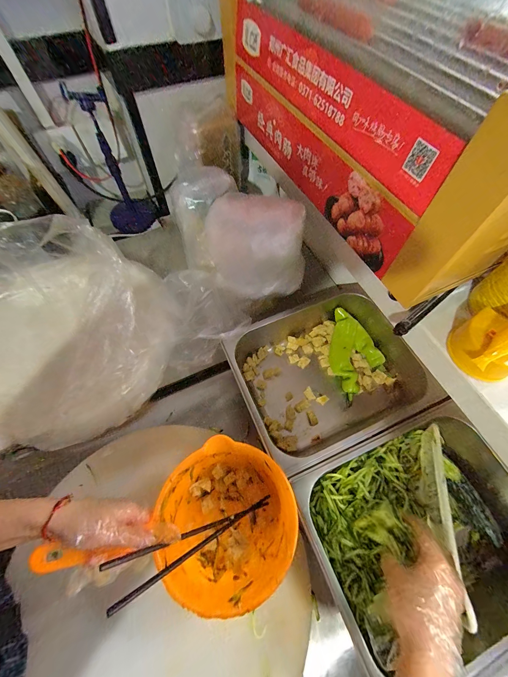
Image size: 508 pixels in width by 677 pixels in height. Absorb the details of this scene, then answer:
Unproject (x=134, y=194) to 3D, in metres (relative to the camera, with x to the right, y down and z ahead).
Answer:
(-0.354, -0.429, 0.804)

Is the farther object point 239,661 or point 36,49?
point 36,49

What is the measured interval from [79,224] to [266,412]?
0.457 meters

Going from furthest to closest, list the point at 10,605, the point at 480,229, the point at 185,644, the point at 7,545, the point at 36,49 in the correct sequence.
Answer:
the point at 36,49
the point at 185,644
the point at 10,605
the point at 7,545
the point at 480,229

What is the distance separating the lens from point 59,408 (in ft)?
1.464

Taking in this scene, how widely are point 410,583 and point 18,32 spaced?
1056 millimetres

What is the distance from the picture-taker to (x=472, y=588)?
0.399 metres

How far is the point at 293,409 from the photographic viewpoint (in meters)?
0.542

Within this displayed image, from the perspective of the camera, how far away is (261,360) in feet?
1.899

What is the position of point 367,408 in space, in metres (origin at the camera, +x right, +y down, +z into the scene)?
(0.224, 0.138, 0.532)

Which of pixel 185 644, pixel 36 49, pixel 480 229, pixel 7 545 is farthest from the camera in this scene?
pixel 36 49

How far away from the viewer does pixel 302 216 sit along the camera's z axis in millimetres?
425

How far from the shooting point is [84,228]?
1.372 feet

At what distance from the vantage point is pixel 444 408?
44.8 cm

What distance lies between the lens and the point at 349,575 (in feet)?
1.327

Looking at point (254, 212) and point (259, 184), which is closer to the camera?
point (254, 212)

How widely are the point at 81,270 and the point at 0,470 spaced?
0.421 m

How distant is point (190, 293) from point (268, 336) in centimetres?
18.9

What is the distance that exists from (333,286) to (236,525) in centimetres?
52.7

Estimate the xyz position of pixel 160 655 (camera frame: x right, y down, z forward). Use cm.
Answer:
(-13.5, 45.6, 38.9)

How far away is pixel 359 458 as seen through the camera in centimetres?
46.7

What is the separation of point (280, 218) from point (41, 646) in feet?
2.331
